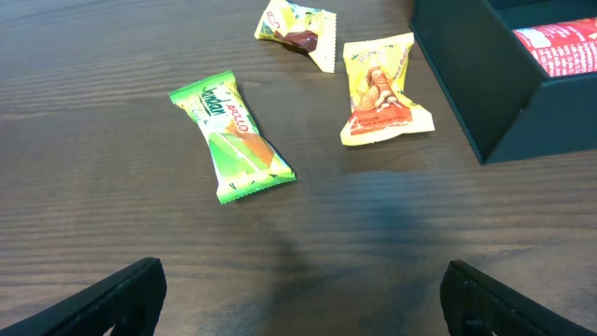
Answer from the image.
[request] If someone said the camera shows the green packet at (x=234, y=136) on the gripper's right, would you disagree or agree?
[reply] disagree
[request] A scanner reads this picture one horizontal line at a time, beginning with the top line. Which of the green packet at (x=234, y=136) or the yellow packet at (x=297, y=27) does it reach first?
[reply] the yellow packet
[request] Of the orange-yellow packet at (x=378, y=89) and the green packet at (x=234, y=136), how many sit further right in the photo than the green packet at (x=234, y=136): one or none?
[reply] one
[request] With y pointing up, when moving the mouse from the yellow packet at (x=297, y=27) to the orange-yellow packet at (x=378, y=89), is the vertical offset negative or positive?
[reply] negative
